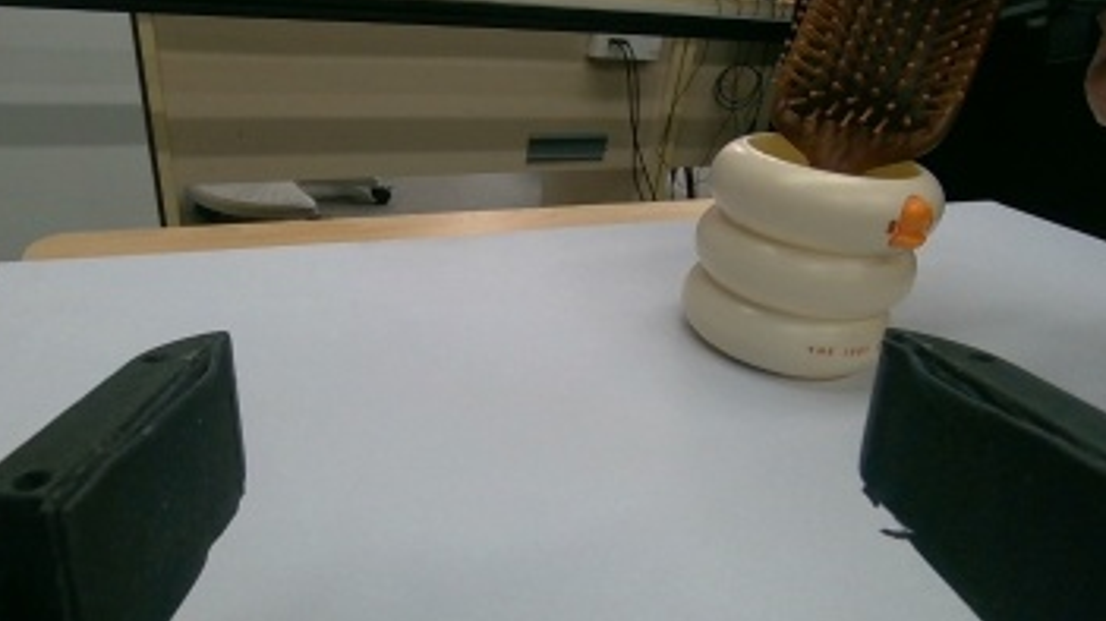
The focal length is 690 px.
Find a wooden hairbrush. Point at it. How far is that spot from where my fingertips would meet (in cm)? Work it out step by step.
Where the fingertips would meet: at (535, 364), depth ≈ 11.4 cm
Wooden hairbrush: at (880, 58), depth ≈ 31.5 cm
Forward = object depth - fingertip depth = 31.5 - 11.4 = 20.1 cm
Right of the fingertips ≈ 17.8 cm
Down from the fingertips ≈ -12.9 cm
Total distance = √(forward² + right² + down²) = √(20.1² + 17.8² + (-12.9)²) = 29.8 cm
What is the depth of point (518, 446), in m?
0.270
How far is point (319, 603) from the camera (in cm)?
19.8
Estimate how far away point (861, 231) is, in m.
0.289
